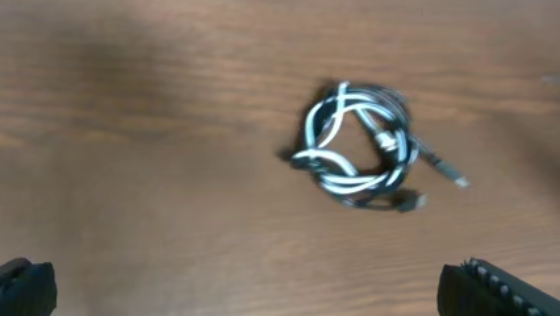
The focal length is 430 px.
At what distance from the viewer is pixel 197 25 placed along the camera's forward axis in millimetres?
383

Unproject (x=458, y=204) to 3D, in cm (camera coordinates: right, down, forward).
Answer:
(17.1, 4.4, 42.7)

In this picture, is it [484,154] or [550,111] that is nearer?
[484,154]

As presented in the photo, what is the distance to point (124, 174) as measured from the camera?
12.73 inches

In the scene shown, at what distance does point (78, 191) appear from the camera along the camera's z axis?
1.009 feet

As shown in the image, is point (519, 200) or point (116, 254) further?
point (519, 200)

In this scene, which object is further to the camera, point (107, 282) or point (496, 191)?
point (496, 191)

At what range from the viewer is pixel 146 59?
0.356 m

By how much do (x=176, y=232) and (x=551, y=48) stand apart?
20.29 inches

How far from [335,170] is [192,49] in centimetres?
16.5

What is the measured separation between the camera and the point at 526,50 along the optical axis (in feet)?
1.747

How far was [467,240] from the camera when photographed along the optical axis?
0.418 meters

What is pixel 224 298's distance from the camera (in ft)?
1.063

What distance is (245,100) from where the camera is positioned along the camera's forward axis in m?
0.378

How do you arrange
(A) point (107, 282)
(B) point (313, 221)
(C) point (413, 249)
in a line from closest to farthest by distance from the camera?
(A) point (107, 282), (B) point (313, 221), (C) point (413, 249)

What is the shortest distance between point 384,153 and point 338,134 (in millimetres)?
47

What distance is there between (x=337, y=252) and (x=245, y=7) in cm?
24.2

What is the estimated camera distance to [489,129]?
0.471 meters

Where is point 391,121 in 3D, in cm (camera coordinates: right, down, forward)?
(10.2, -3.4, 40.4)

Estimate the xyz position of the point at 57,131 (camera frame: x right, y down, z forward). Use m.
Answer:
(-0.171, -0.020, 0.314)

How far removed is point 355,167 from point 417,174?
66 mm

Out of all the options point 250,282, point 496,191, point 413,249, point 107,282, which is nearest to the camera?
point 107,282

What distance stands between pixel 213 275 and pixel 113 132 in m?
0.136
